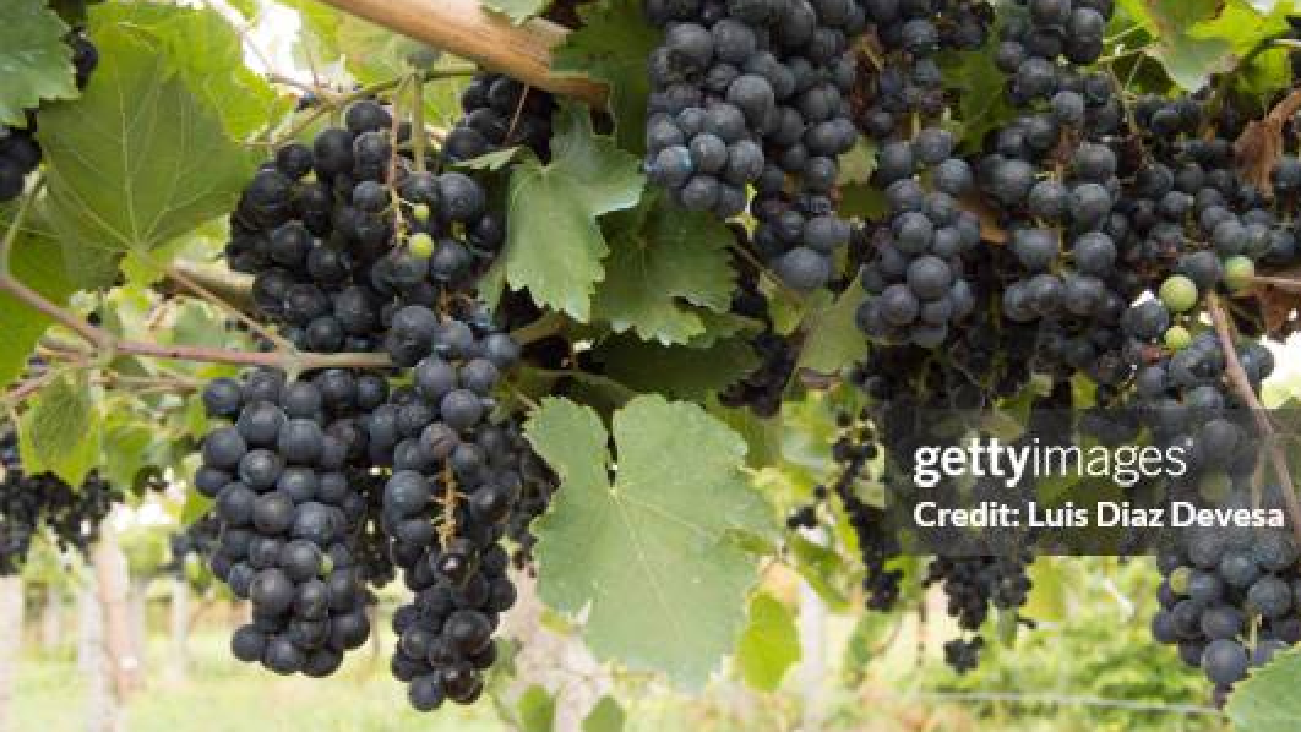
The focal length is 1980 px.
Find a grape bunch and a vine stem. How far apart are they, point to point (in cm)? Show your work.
Grape bunch: at (376, 414), depth ≈ 80.0 cm
Vine stem: at (1287, 476), depth ≈ 77.6 cm
Difference in the image plane ≈ 36.3 cm
Depth difference = 80.0 - 77.6 = 2.4 cm
Total distance = √(difference in the image plane² + depth difference²) = √(36.3² + 2.4²) = 36.4 cm
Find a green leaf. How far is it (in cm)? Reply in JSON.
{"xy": [648, 532], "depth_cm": 80.1}
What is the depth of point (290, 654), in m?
0.757
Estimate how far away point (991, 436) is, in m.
1.060
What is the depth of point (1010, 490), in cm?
108.8
